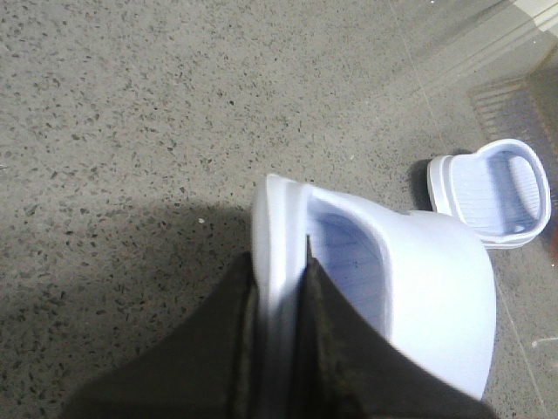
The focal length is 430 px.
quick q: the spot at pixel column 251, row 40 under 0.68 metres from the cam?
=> yep
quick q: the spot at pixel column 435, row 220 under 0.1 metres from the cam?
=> nope
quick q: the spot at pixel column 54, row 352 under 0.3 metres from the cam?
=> yep
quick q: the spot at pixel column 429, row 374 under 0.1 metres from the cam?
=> yep
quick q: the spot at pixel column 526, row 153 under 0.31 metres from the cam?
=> nope
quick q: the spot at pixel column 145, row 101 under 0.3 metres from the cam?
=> yep
